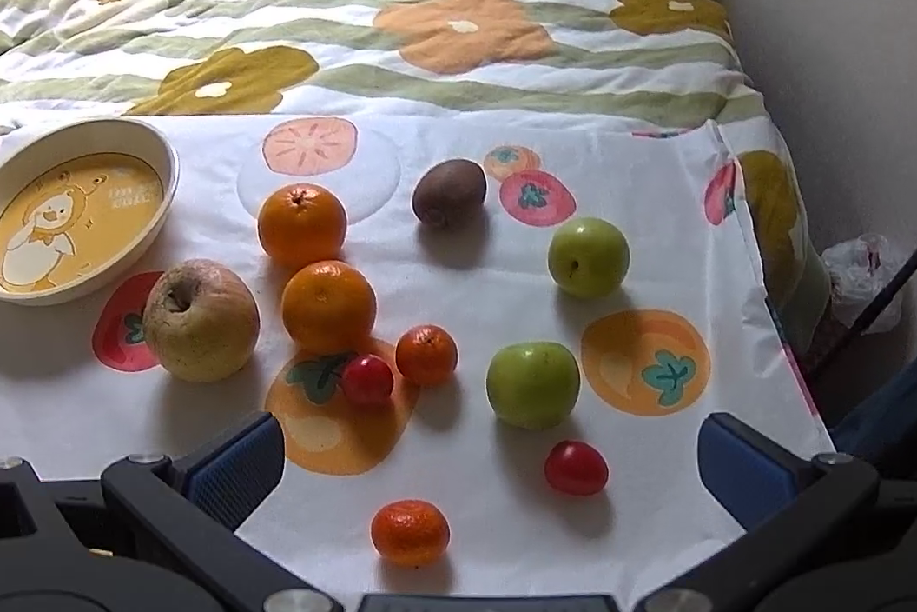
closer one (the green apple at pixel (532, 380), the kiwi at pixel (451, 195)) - The green apple
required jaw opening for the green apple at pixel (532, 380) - 5cm
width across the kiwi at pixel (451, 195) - 5cm
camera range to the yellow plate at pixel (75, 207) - 45cm
